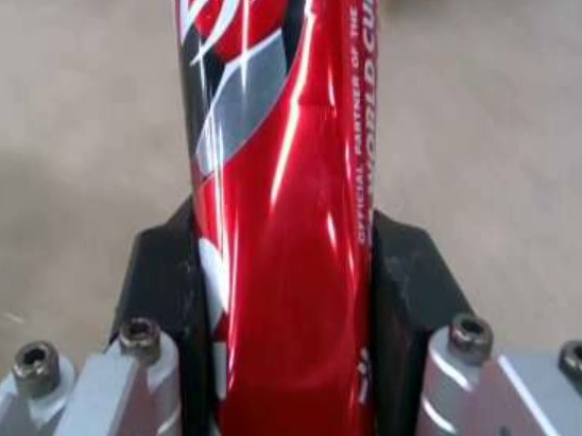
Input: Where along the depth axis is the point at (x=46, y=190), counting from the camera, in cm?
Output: 101.4
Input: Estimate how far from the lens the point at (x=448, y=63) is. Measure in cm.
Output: 121.0
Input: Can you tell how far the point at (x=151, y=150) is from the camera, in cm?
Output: 107.2
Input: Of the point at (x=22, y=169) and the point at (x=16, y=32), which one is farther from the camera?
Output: point at (x=16, y=32)
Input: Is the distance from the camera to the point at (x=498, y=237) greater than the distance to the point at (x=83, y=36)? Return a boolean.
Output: false
